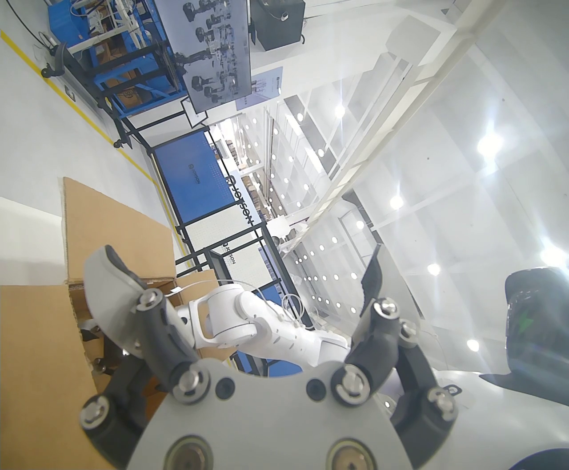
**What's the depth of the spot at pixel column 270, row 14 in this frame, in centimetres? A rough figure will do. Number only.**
243

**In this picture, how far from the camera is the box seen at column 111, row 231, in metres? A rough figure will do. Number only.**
0.29

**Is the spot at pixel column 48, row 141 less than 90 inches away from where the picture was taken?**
yep

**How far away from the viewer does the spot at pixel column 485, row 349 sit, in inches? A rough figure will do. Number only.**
159

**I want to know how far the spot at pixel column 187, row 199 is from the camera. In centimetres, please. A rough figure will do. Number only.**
328

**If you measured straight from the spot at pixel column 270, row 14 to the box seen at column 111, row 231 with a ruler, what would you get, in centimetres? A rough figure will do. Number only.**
349

